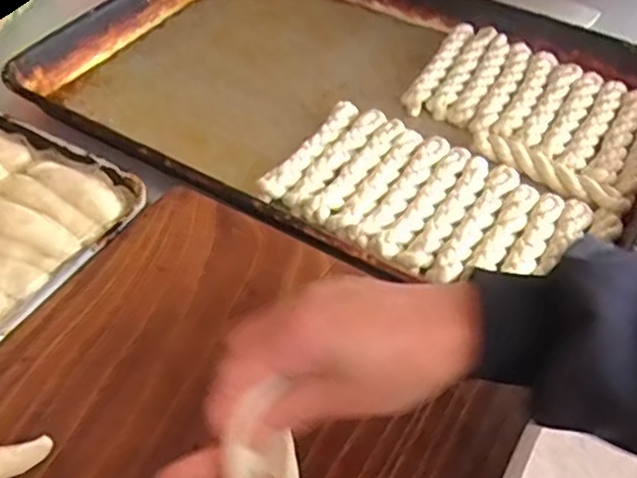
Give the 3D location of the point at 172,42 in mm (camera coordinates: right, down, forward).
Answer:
(-170, -228, 794)

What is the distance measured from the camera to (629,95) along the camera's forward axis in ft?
2.26

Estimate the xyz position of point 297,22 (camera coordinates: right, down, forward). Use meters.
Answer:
(-0.025, -0.262, 0.821)

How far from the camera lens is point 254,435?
32.7 cm

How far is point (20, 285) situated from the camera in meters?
0.49

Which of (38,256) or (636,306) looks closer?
(636,306)

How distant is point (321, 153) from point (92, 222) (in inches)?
8.46

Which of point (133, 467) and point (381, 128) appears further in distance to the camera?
point (381, 128)

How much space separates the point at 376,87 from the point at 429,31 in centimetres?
12.0

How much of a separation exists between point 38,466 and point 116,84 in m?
0.45

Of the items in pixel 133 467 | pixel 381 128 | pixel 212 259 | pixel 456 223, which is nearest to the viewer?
pixel 133 467

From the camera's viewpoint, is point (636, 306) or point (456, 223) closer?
point (636, 306)

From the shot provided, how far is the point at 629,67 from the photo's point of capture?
28.03 inches

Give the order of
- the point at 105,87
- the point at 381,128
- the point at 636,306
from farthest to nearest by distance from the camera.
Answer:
the point at 105,87, the point at 381,128, the point at 636,306

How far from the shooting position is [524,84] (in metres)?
0.70

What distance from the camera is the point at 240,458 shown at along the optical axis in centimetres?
32.6

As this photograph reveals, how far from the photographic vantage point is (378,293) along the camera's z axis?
0.31 meters

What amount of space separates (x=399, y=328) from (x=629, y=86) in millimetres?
539

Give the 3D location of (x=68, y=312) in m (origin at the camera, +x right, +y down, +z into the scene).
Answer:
(-0.175, 0.053, 0.471)

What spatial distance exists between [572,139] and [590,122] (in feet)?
0.11

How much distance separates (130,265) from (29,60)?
31.7 cm

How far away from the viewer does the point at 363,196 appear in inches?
23.15

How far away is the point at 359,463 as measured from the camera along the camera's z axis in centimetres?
39.2
